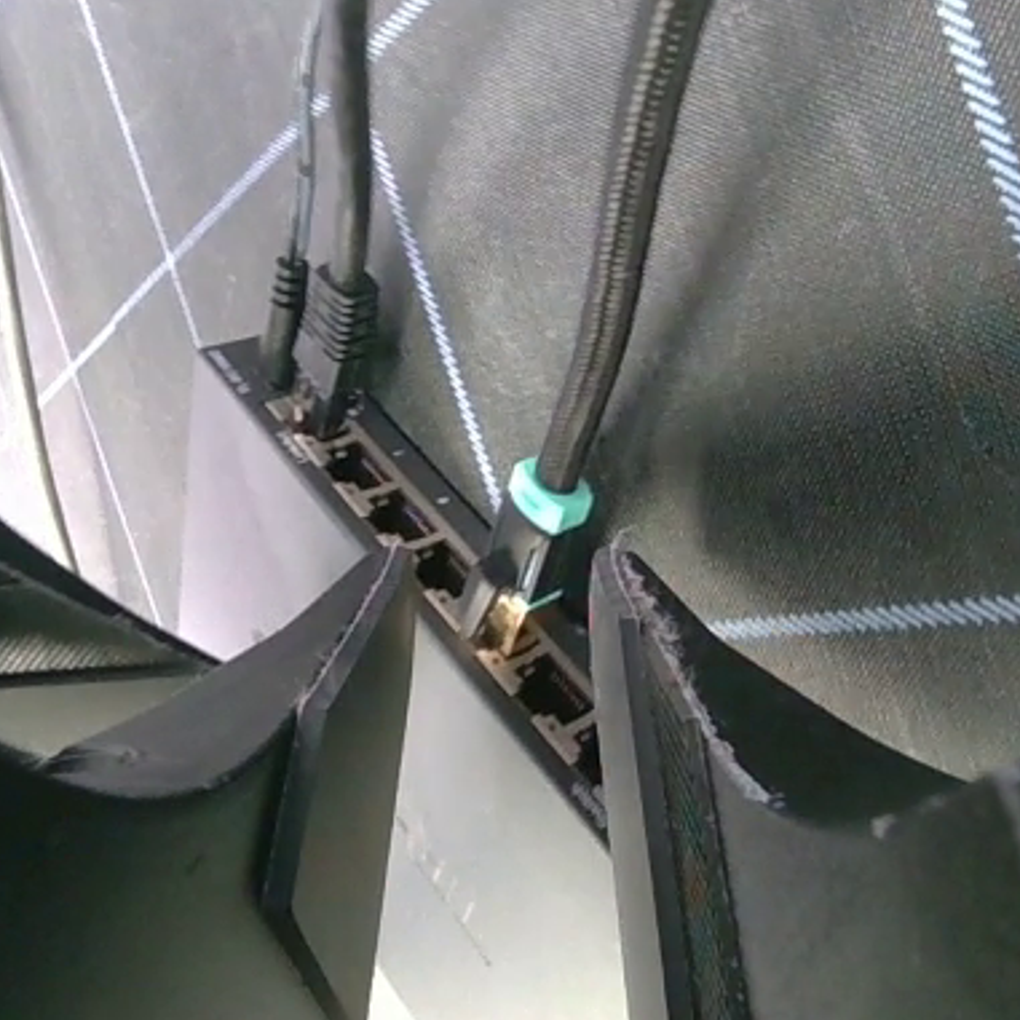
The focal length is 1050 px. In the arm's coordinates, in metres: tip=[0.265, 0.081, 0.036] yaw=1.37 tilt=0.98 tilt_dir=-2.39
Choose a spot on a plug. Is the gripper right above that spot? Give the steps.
Plug: pixel (528, 542)
Spot straight below the gripper: (553, 556)
Gap right in the image ≈ -0.004 m
Gap up in the image ≈ 0.001 m
Image right, in the arm's axes = (cos(yaw), sin(yaw)) = (cos(1.37), sin(1.37)) = (0.199, 0.980)
Image up, in the arm's axes = (-sin(yaw), cos(yaw)) = (-0.980, 0.199)
Move = gap right × image right + gap up × image up = -0.004 × (0.199, 0.980) + 0.001 × (-0.980, 0.199) = (-0.002, -0.004) m
Goal = tip + move = (0.265, 0.081) + (-0.002, -0.004) = (0.263, 0.077) m
Length of the move = √((-0.002)² + (-0.004)²) = 0.004 m
Lined up (within 0.02 m)? 0.004 < 0.02, so yes
